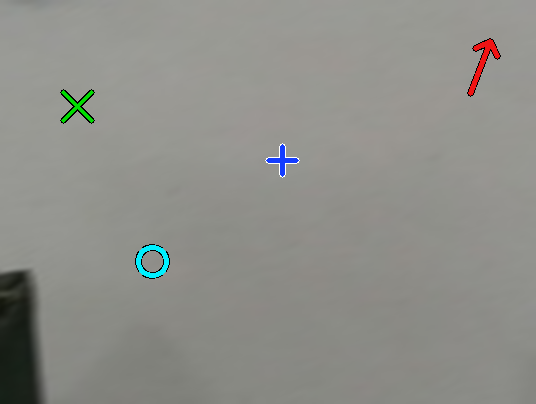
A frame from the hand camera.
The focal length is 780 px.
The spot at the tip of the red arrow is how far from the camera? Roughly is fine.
Roughly 6 inches
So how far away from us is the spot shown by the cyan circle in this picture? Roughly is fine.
Roughly 5 inches
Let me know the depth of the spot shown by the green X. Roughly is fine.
Roughly 6 inches
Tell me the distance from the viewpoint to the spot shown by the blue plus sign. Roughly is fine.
Roughly 5 inches
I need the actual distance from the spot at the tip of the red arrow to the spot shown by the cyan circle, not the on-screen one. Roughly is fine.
Roughly 3 inches
